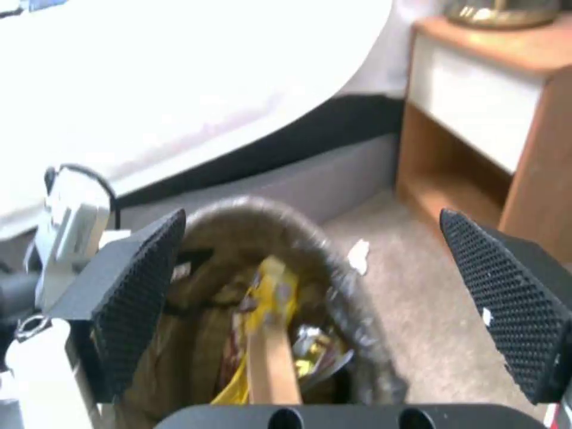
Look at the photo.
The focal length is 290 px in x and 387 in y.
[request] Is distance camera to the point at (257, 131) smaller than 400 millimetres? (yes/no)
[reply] no
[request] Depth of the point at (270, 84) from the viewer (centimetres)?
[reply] From where the picture was taken, the point at (270, 84) is about 73.3 centimetres away.
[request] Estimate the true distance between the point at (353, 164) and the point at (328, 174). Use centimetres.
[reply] The point at (353, 164) and the point at (328, 174) sit about 9.0 centimetres from each other.
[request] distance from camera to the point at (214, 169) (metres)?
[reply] The depth of the point at (214, 169) is 0.839 metres.
